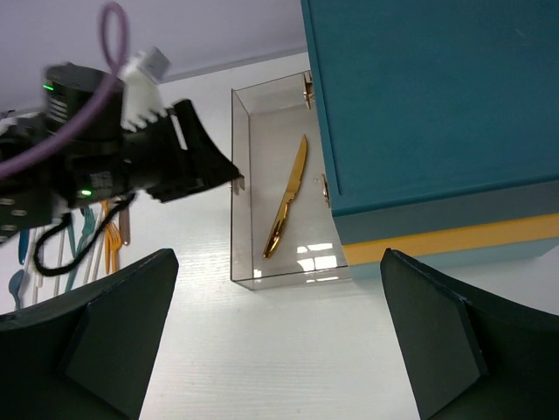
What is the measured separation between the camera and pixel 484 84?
269 mm

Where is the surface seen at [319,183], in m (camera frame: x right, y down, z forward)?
(0.066, -0.039, 0.534)

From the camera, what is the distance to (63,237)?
0.63 meters

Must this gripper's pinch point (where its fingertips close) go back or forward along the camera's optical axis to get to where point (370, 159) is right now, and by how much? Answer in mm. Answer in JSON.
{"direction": "forward", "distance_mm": 121}

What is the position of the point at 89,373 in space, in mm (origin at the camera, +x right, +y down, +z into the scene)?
(-46, 40, 83)

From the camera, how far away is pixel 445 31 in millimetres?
301

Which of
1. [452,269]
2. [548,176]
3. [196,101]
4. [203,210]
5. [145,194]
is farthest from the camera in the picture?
[196,101]

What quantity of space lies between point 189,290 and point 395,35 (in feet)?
1.40

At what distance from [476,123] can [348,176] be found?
0.10 m

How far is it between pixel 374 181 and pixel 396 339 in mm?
252

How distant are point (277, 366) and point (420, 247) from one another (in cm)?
24.1

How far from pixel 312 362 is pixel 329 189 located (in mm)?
268

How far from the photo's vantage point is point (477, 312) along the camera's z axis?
0.254 ft

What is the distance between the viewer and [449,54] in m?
0.29

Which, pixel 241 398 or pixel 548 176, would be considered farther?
pixel 241 398

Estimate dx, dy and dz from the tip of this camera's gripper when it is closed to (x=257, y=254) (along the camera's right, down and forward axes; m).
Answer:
(-0.029, 0.047, 0.366)

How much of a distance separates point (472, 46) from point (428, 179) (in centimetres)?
13.3

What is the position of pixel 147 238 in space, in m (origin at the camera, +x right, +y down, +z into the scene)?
(-0.218, 0.050, 0.579)

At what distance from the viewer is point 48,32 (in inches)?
25.94

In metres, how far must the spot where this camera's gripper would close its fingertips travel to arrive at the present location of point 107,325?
0.07

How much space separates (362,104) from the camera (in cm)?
29.4

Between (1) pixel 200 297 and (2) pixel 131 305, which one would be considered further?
(1) pixel 200 297

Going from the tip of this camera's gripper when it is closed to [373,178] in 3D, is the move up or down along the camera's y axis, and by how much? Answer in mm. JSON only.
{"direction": "up", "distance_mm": 43}

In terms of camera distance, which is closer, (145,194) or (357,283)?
(357,283)

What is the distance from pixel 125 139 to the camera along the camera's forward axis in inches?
12.42

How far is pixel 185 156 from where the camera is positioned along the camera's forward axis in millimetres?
365

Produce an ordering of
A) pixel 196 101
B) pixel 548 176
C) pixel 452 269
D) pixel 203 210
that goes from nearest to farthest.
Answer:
pixel 548 176 → pixel 452 269 → pixel 203 210 → pixel 196 101
